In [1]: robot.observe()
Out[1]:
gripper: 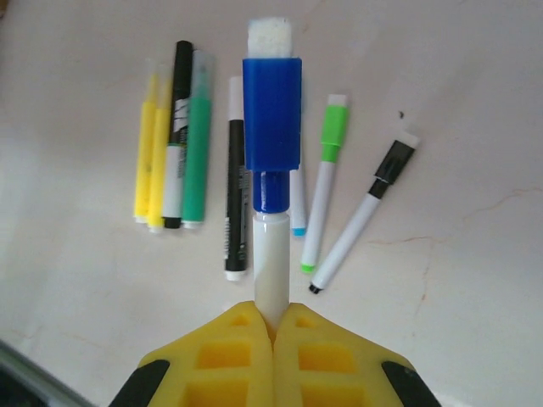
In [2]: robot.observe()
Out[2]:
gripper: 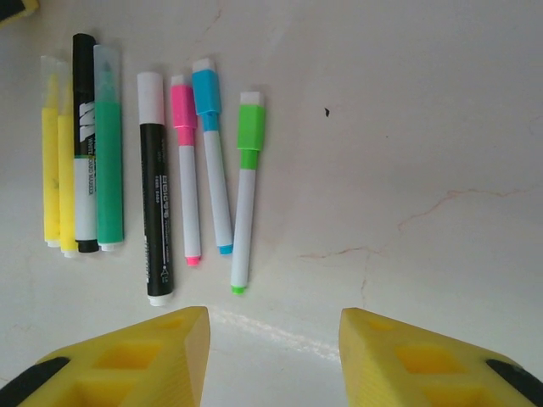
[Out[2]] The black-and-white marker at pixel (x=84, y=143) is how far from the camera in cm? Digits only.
21.9
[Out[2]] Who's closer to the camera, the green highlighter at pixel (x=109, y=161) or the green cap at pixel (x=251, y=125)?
green cap
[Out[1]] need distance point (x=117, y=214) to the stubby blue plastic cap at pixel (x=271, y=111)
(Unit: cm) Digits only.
27.0
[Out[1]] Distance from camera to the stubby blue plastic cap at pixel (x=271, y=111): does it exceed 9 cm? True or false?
false
